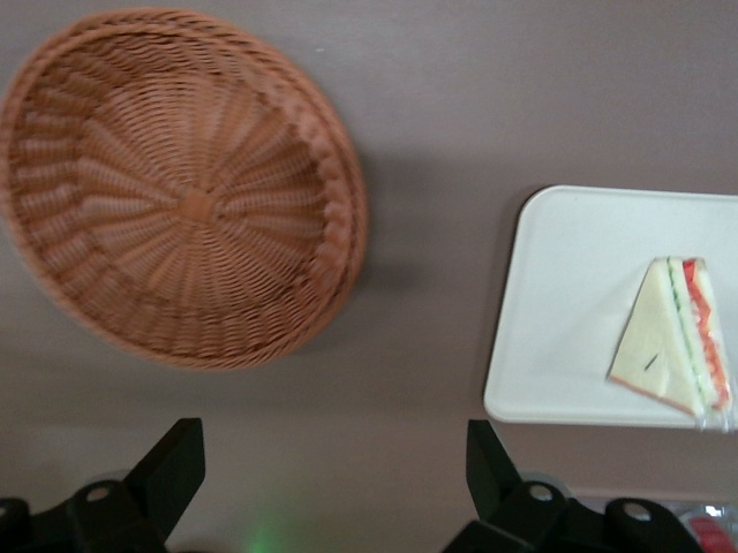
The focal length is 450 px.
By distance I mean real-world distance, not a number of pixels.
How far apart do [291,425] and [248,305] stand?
0.551 ft

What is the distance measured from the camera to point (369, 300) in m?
0.452

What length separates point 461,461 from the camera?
0.543m

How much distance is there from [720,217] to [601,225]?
0.368 ft

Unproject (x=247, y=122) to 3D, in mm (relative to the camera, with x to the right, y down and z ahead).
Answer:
(-102, -131, 366)

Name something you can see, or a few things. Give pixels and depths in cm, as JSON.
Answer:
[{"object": "basket", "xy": [179, 190], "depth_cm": 39.0}]

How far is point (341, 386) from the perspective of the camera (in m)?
0.495

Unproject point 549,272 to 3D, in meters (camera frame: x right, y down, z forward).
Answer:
(0.175, -0.010, 0.440)

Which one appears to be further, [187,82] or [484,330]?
[484,330]

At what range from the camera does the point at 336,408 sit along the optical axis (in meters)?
0.507

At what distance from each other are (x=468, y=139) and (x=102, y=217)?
0.334m

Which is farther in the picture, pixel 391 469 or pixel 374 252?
pixel 391 469

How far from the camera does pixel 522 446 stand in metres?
0.534

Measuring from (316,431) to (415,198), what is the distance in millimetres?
293

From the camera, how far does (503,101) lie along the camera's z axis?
37.7cm

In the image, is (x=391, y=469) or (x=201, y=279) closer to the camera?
(x=201, y=279)

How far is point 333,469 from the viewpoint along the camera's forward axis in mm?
545

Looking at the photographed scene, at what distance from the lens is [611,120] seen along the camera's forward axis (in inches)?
15.13
